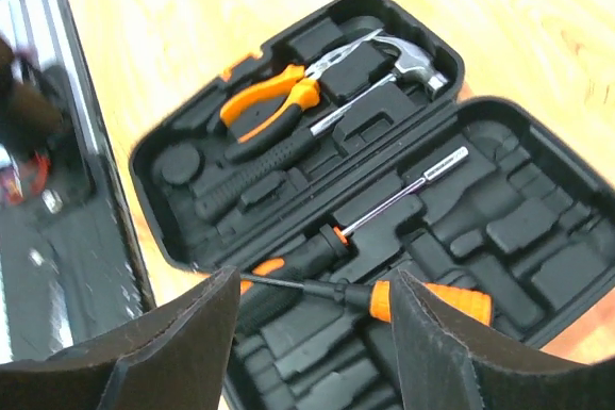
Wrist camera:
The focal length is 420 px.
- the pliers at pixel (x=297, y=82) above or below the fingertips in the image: above
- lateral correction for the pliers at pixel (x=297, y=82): left
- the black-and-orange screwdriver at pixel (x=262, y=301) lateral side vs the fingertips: left
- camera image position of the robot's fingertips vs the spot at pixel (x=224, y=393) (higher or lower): higher
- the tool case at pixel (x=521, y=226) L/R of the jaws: right
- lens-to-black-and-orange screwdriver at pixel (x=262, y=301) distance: 25.9 cm
